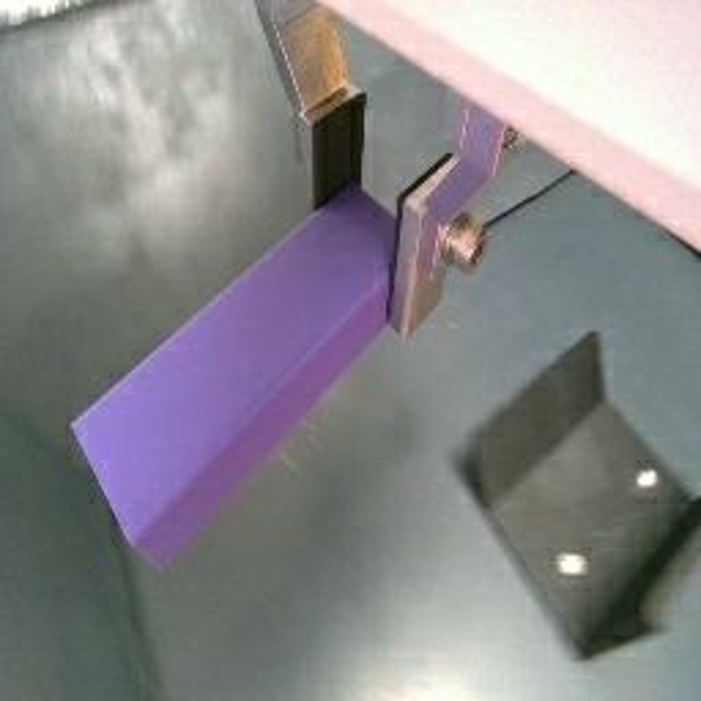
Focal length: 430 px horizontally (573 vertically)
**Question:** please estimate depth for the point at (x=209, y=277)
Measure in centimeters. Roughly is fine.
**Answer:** 29 cm.

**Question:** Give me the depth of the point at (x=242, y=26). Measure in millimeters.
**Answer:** 295 mm.

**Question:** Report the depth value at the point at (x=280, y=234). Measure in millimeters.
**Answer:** 313 mm.

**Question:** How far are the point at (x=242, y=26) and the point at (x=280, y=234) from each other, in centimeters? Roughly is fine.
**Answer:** 11 cm.

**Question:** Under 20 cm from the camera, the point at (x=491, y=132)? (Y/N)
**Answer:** Y.

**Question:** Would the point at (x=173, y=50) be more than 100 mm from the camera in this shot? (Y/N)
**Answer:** Y.

